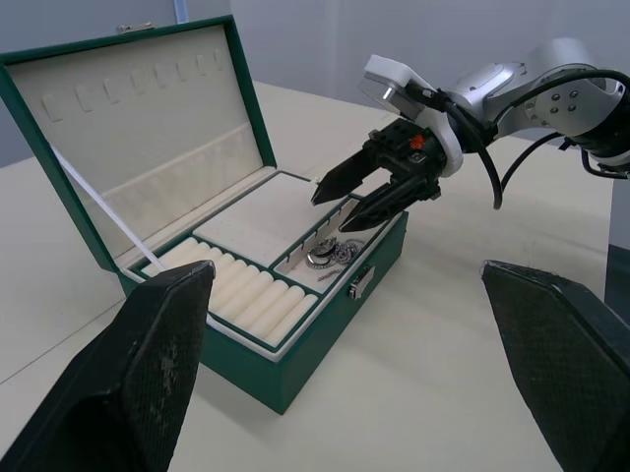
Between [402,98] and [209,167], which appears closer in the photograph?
[402,98]

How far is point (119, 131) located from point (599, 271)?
48.7 centimetres

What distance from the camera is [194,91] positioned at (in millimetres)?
382

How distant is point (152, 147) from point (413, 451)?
32.5cm

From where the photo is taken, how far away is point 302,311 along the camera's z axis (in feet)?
0.939

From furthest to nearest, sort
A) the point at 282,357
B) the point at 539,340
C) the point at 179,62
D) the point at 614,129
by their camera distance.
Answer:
the point at 179,62
the point at 614,129
the point at 282,357
the point at 539,340

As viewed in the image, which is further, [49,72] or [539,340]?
[49,72]

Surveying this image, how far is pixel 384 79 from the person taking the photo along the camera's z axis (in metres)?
0.271

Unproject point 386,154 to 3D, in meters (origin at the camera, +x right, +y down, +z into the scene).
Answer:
(0.058, -0.065, 0.316)

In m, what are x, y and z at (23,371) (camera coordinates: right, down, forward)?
(-0.235, 0.110, 0.309)

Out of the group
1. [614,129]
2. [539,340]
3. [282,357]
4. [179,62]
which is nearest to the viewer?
[539,340]

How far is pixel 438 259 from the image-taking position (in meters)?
0.419

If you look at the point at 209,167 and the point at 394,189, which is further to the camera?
the point at 209,167

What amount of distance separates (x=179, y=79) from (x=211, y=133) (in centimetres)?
6.0

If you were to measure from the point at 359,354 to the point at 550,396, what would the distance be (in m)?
0.260

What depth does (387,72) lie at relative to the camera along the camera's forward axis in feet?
0.891

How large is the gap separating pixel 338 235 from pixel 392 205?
0.082 m

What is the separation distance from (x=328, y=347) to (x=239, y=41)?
12.42 inches

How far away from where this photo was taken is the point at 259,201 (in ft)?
1.322

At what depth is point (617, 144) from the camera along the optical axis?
0.307 metres

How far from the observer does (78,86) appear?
0.977ft

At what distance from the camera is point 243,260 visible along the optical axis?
0.334 metres

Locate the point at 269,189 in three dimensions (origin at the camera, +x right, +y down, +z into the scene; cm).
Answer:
(-4.9, -5.0, 42.3)
